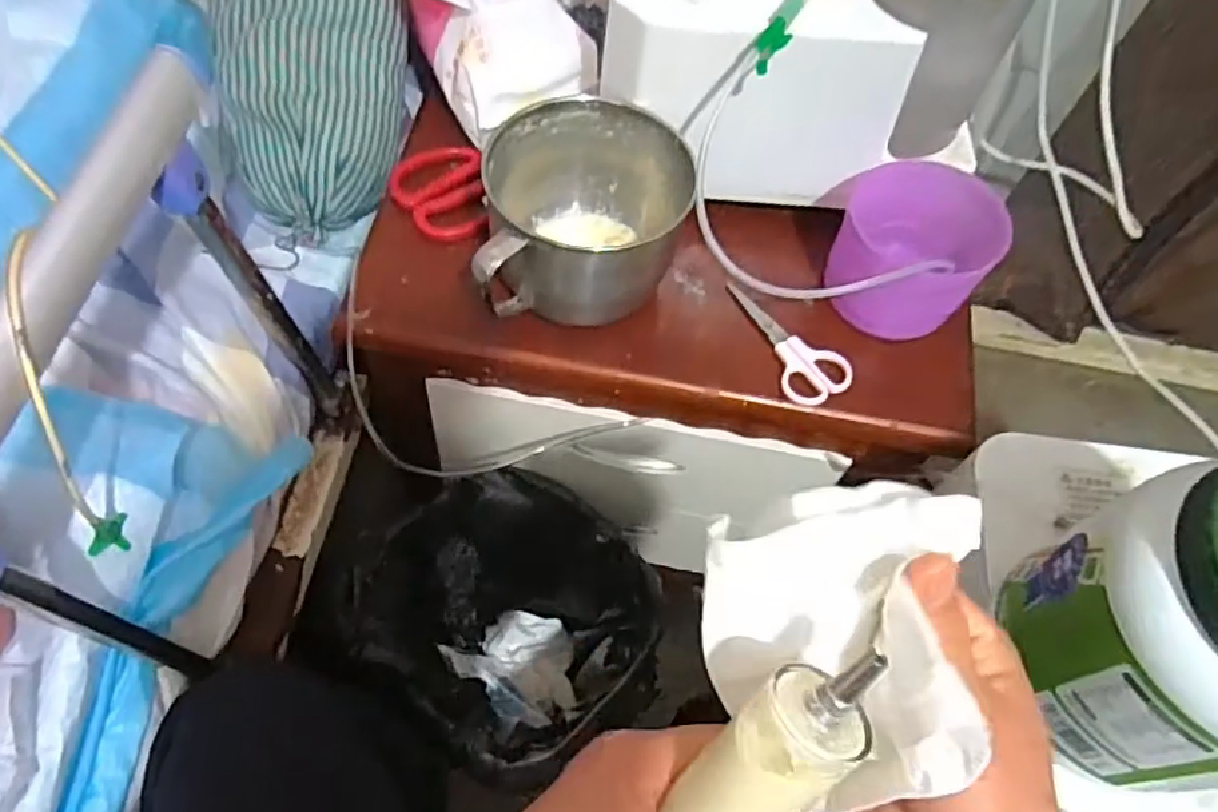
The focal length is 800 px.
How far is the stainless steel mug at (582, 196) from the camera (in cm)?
56.5
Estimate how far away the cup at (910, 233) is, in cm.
56.0
